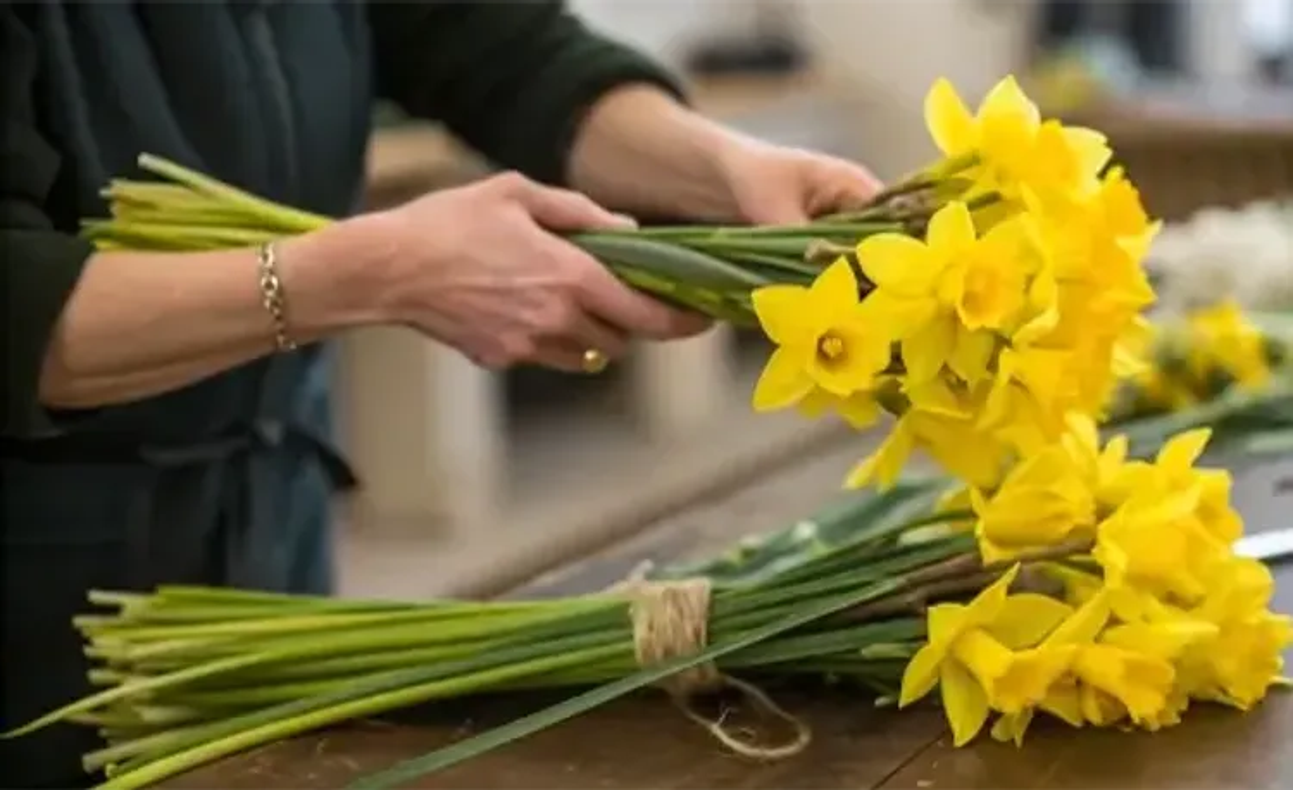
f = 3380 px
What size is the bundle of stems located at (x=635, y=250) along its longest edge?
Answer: 1.3 ft
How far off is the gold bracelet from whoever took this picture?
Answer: 5.5 ft
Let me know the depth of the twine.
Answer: 5.2 ft
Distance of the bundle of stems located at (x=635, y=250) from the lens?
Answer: 5.4 ft
